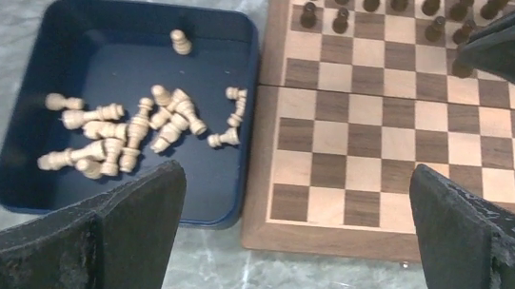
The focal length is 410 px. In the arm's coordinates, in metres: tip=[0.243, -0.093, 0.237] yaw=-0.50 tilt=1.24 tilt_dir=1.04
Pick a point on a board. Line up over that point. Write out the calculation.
Board: at (366, 112)
Spot straight below the gripper: (283, 224)
Gap right in the picture ≈ 0.072 m
Gap up in the picture ≈ 0.101 m
Picture right, in the arm's axes = (cos(yaw), sin(yaw)) = (cos(-0.50), sin(-0.50)) = (0.878, -0.479)
Picture up, in the arm's axes = (-sin(yaw), cos(yaw)) = (0.479, 0.878)
Move = gap right × picture right + gap up × picture up = 0.072 × (0.878, -0.479) + 0.101 × (0.479, 0.878) = (0.112, 0.054) m
New position = tip + move = (0.243, -0.093) + (0.112, 0.054) = (0.355, -0.039) m
Length of the move = √(0.112² + 0.054²) = 0.124 m
Lined up before the move (within 0.02 m)? 0.124 ≥ 0.02, so no
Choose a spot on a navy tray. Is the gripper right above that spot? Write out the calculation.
Navy tray: at (102, 53)
Spot straight below the gripper: (283, 224)
Gap right in the picture ≈ -0.181 m
Gap up in the picture ≈ 0.161 m
Picture right, in the arm's axes = (cos(yaw), sin(yaw)) = (cos(-0.50), sin(-0.50)) = (0.878, -0.479)
Picture up, in the arm's axes = (-sin(yaw), cos(yaw)) = (0.479, 0.878)
Move = gap right × picture right + gap up × picture up = -0.181 × (0.878, -0.479) + 0.161 × (0.479, 0.878) = (-0.082, 0.228) m
New position = tip + move = (0.243, -0.093) + (-0.082, 0.228) = (0.161, 0.135) m
Length of the move = √((-0.082)² + 0.228²) = 0.242 m
Lined up (within 0.02 m)? 0.242 ≥ 0.02, so no
